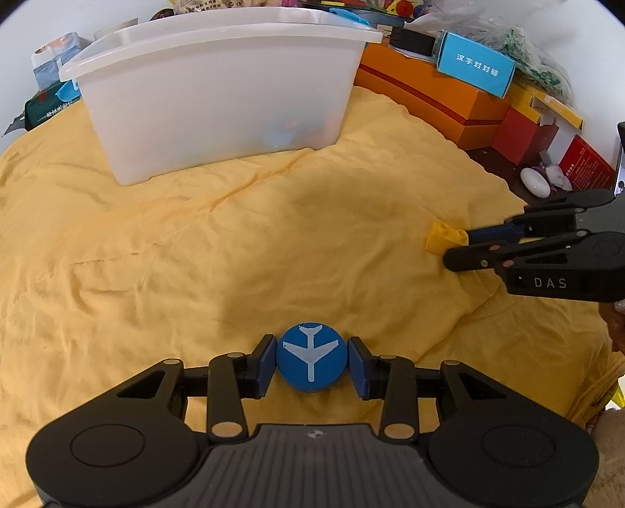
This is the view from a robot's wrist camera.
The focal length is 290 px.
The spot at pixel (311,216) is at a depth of 22.1 cm.
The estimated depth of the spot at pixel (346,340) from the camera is 16.8 cm.
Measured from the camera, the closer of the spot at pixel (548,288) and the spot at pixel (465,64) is the spot at pixel (548,288).
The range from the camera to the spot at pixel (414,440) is 5.6 cm.
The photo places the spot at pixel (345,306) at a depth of 18.2 cm.
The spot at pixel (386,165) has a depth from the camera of 27.1 cm.
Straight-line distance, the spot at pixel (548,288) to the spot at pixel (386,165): 19.9 cm.
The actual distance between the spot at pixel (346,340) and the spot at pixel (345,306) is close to 2.3 cm.
